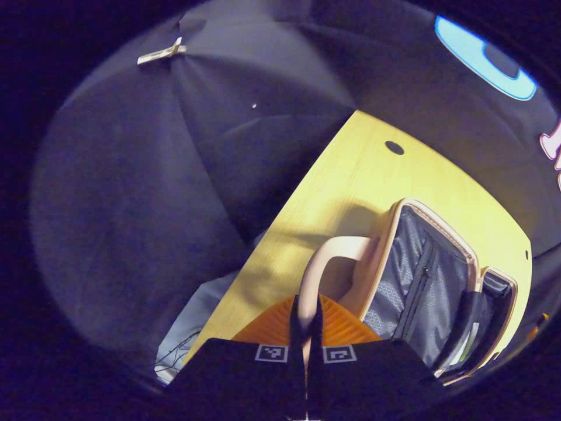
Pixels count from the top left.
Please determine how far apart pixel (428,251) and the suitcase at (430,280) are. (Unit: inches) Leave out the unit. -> 2.1
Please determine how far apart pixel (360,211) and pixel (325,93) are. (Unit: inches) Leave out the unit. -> 13.4
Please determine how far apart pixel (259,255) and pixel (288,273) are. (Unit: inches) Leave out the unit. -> 1.9
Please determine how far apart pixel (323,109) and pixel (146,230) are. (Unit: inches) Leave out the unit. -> 20.1
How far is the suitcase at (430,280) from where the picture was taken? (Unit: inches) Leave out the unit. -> 7.5
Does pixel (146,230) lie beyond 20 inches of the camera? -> nope
